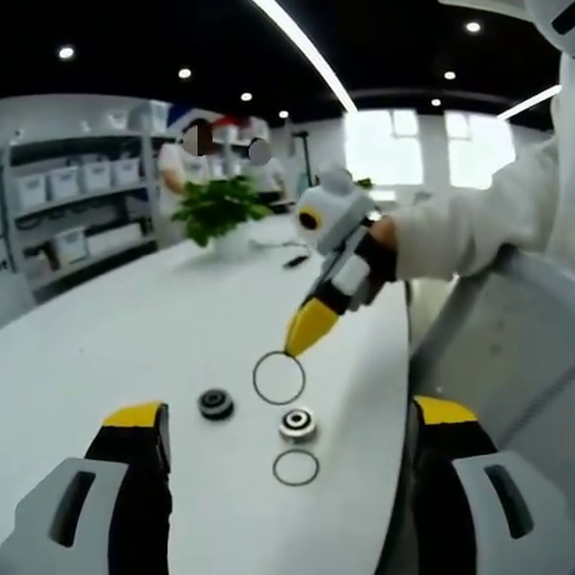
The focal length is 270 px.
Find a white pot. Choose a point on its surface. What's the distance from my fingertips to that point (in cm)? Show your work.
Where the fingertips would meet: at (291, 405), depth ≈ 11.6 cm
White pot: at (234, 244), depth ≈ 93.9 cm
Forward = object depth − fingertip depth = 93.9 − 11.6 = 82.3 cm
Right of the fingertips ≈ -18.4 cm
Down from the fingertips ≈ -19.2 cm
Total distance = √(forward² + right² + down²) = √(82.3² + (-18.4)² + (-19.2)²) = 86.5 cm
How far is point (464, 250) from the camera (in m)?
0.248
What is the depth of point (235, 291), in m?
0.653
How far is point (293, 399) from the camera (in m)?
0.303
